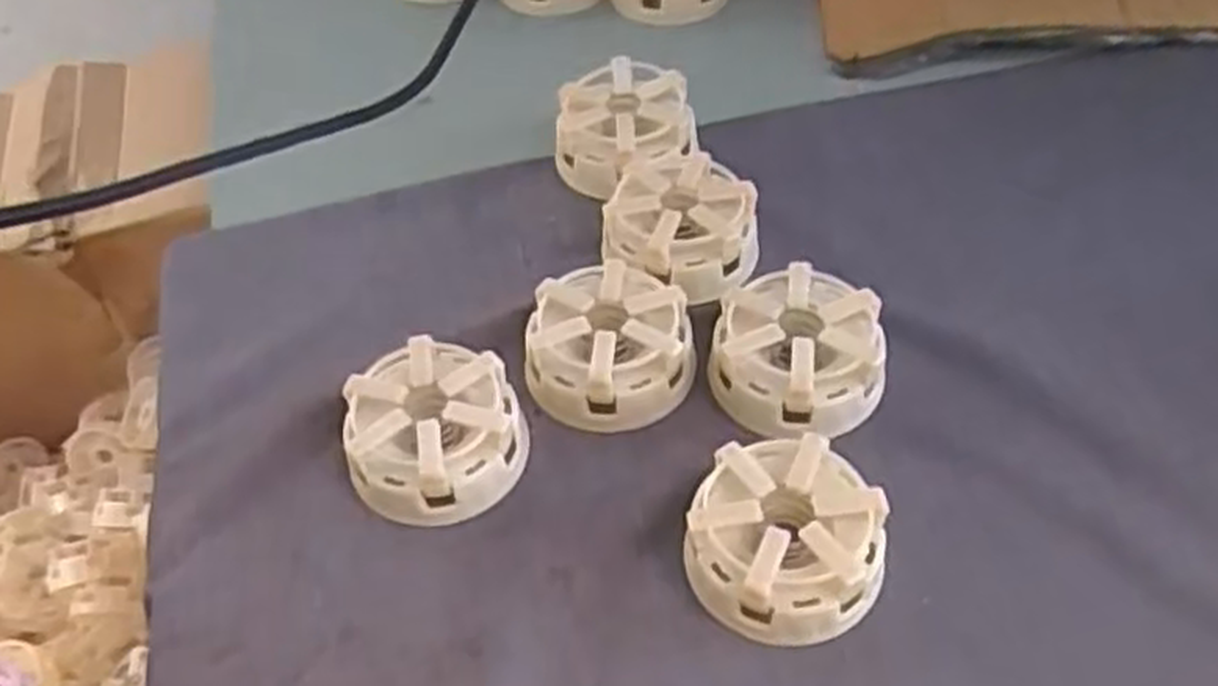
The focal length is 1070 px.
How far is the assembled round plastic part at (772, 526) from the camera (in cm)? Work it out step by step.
Endpoints: (787, 438), (787, 647)
True size ≈ 7.0 cm
Size in the image = 647 - 438 = 209 px
Depth = focal length · true size / size in the image = 1070 · 7.0 / 209 = 35.8 cm
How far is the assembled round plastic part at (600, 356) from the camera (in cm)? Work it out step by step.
Endpoints: (612, 258), (612, 432)
True size ≈ 6.8 cm
Size in the image = 432 - 258 = 174 px
Depth = focal length · true size / size in the image = 1070 · 6.8 / 174 = 41.8 cm
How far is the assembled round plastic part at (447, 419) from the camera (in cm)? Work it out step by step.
Endpoints: (428, 335), (428, 527)
True size ≈ 7.1 cm
Size in the image = 527 - 335 = 192 px
Depth = focal length · true size / size in the image = 1070 · 7.1 / 192 = 39.6 cm
